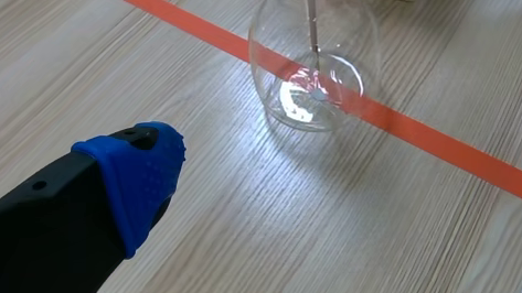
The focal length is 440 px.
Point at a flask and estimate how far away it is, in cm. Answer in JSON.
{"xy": [313, 43], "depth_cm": 27.0}
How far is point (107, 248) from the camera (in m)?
0.09
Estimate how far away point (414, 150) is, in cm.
31.8
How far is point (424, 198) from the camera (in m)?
0.30
